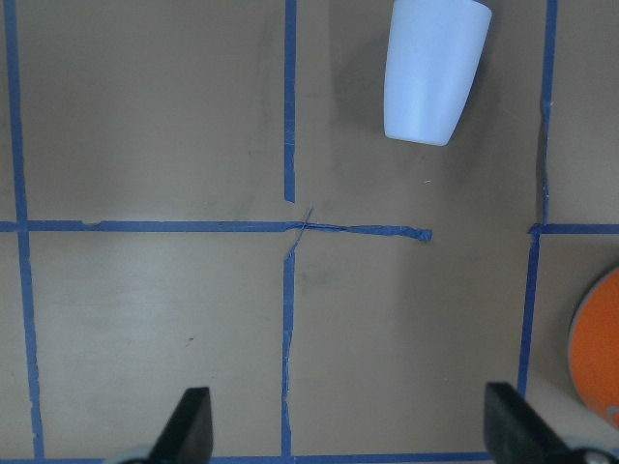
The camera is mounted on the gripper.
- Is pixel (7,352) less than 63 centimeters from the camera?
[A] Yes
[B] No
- [A] Yes
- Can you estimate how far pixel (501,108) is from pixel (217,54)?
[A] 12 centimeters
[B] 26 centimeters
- [B] 26 centimeters
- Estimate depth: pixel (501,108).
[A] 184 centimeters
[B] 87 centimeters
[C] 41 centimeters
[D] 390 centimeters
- [C] 41 centimeters
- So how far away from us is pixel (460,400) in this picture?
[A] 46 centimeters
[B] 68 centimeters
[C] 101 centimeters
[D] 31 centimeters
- [A] 46 centimeters
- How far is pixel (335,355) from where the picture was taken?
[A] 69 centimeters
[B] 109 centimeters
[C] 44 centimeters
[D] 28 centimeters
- [C] 44 centimeters
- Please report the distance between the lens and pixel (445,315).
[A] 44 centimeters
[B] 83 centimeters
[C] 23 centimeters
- [A] 44 centimeters
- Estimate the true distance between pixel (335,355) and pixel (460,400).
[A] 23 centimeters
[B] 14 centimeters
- [B] 14 centimeters
